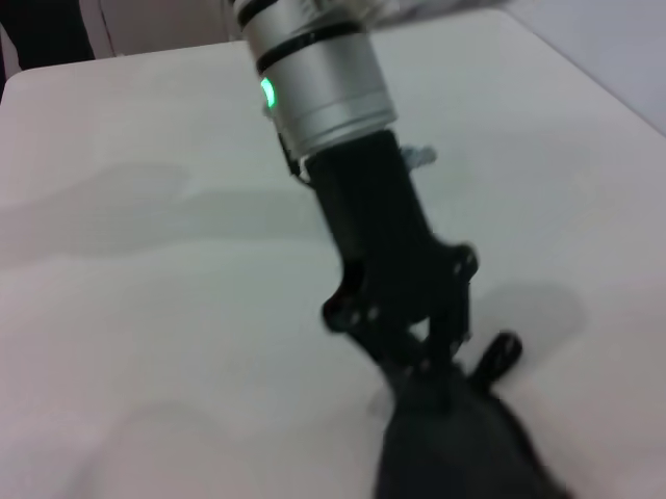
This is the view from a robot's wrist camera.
The range from the camera to point (477, 74) is sixty-six centimetres.
From where the picture was taken, point (580, 483) is about thirty-three centimetres away.
From where the picture was taken, point (336, 258) is about forty-six centimetres away.
